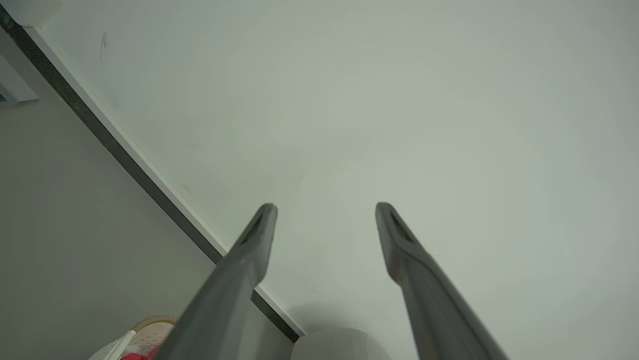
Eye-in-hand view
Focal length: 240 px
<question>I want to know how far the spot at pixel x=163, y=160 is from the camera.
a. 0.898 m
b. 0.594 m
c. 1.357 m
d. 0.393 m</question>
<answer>b</answer>
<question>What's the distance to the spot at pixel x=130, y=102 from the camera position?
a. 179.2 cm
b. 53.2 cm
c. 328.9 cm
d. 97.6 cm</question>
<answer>b</answer>
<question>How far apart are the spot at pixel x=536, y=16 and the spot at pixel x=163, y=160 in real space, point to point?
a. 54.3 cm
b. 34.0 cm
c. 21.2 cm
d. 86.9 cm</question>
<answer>d</answer>
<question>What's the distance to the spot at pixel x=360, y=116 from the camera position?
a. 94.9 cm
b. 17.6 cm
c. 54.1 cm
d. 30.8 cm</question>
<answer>c</answer>
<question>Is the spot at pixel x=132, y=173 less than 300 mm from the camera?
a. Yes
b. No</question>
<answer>b</answer>
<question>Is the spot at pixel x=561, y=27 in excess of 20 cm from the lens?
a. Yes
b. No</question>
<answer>a</answer>
